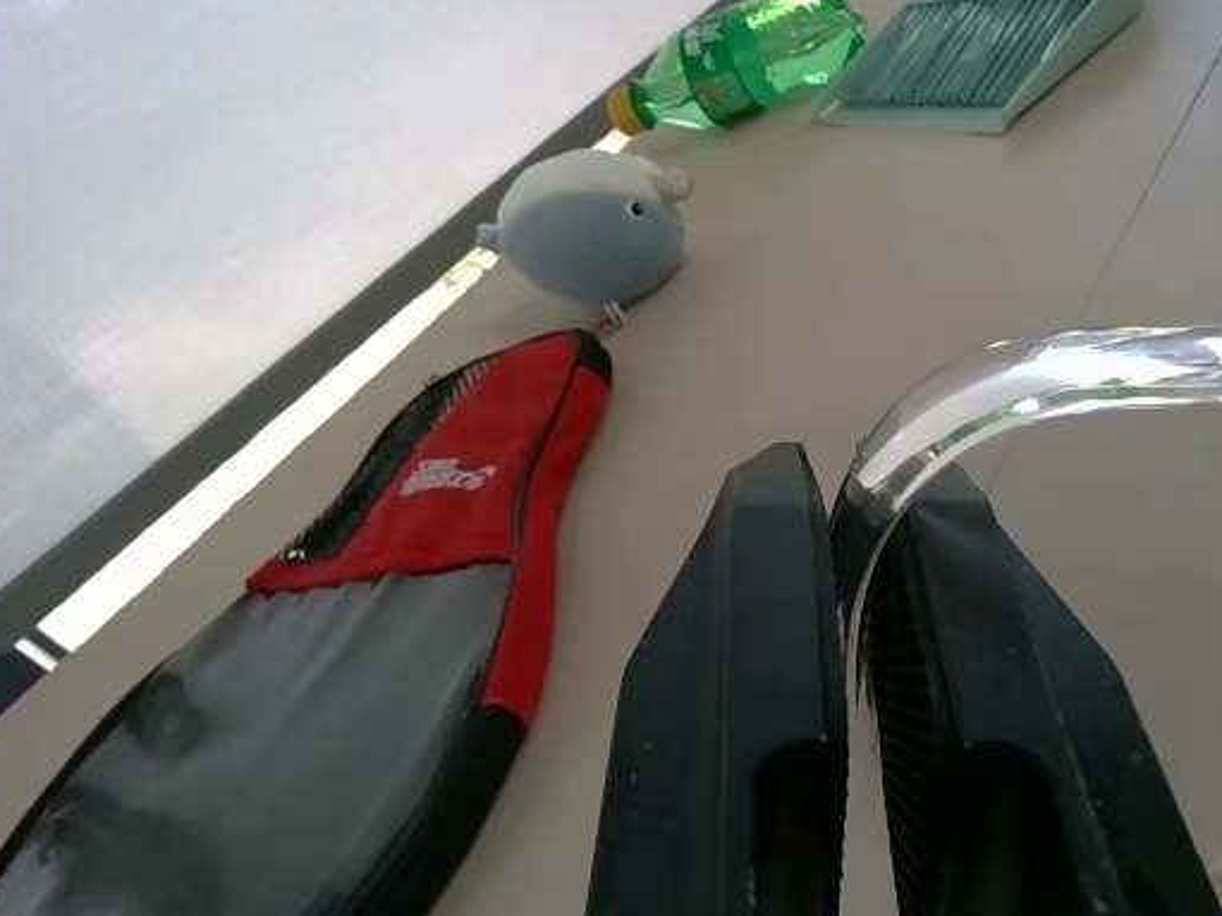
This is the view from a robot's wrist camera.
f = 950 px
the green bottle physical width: 61 mm
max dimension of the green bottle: 159 mm
